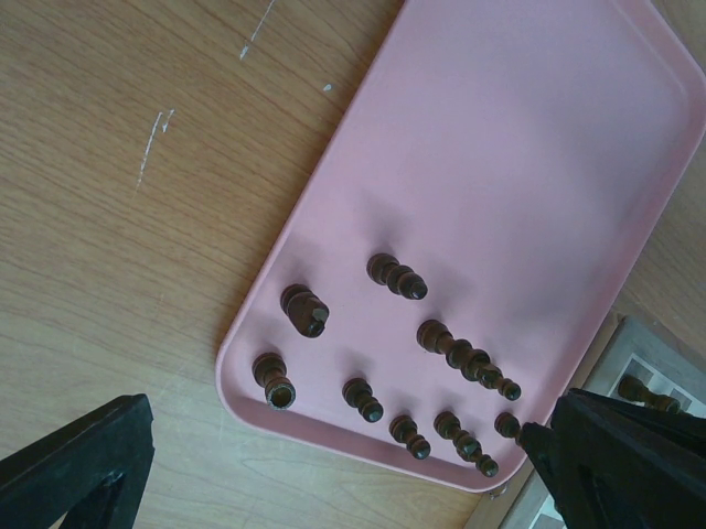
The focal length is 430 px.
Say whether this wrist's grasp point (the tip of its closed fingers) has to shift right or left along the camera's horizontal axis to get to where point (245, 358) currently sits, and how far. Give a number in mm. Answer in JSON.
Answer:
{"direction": "left", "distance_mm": 52}

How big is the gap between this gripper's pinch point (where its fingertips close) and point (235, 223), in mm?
130

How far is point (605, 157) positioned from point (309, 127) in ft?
0.636

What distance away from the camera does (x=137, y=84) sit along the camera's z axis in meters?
0.174

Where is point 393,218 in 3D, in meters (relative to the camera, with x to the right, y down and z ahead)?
(0.023, -0.025, 0.227)

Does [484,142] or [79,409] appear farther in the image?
[484,142]

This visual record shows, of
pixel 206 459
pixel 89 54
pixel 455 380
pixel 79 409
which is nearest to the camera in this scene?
pixel 89 54

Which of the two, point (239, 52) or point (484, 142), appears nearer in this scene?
point (239, 52)

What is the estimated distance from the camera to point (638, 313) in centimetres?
32.0

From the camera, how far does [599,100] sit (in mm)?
261

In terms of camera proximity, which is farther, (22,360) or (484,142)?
(484,142)

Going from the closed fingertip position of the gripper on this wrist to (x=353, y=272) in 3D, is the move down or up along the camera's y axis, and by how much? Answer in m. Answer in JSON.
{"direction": "up", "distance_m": 0.031}

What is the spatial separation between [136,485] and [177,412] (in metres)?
0.129

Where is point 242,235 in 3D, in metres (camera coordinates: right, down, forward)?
(-0.050, -0.015, 0.203)

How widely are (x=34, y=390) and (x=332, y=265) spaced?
14.3cm

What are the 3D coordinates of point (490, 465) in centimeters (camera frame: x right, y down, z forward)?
(8.6, 12.0, 25.9)

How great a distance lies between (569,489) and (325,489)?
0.639ft

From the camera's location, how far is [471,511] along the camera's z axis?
0.301 metres

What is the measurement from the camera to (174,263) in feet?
0.637

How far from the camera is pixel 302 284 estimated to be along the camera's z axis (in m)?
0.216

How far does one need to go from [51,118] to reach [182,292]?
0.283 ft

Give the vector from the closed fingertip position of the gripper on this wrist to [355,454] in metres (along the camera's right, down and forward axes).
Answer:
(0.003, 0.070, 0.143)

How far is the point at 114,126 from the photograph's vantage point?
17.4 cm

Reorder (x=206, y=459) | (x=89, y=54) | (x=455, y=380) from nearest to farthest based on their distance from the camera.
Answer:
(x=89, y=54) → (x=206, y=459) → (x=455, y=380)

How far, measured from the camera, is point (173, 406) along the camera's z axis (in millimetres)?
208

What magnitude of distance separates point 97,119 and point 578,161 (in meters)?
0.260

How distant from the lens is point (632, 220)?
29.1 centimetres
